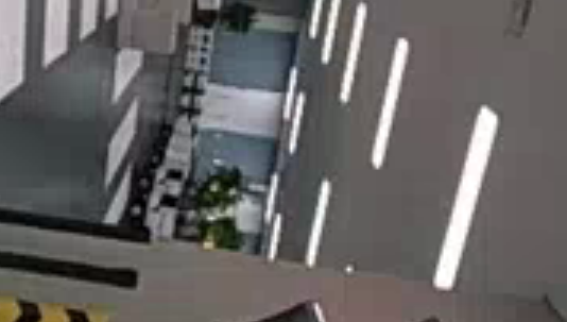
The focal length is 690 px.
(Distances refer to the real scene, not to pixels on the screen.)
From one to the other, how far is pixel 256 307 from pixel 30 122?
1918 millimetres

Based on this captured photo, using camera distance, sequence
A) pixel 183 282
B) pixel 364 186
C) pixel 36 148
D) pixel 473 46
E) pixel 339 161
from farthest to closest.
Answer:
pixel 339 161
pixel 364 186
pixel 473 46
pixel 36 148
pixel 183 282

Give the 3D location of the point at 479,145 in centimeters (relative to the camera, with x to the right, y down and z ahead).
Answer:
(113.7, -9.9, 441.5)

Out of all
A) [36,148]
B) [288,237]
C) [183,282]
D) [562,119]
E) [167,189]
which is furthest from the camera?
[288,237]

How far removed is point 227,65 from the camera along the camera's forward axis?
1484.3 cm

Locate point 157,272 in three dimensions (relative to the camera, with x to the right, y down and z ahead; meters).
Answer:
(-0.549, 0.484, 2.959)

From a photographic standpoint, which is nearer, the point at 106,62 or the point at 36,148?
the point at 36,148

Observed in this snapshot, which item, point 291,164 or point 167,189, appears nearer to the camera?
point 167,189

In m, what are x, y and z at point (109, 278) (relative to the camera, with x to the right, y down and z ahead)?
(-0.627, 0.427, 2.436)

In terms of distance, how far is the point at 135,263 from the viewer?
3.04 m

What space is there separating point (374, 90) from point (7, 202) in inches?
181.83

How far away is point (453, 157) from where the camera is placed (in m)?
4.87

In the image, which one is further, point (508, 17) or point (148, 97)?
point (148, 97)

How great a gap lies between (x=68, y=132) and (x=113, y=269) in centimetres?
281.5

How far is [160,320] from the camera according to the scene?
103.45 inches

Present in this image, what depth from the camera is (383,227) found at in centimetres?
631.5

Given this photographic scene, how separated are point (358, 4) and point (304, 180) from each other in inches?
119.87

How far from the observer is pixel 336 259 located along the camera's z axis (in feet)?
26.46

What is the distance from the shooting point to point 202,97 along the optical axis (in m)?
14.86

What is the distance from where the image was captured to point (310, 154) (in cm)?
1099.5

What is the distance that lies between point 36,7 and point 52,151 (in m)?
1.24

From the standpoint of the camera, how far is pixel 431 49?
576.9 centimetres

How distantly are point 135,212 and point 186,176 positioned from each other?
5.735 feet
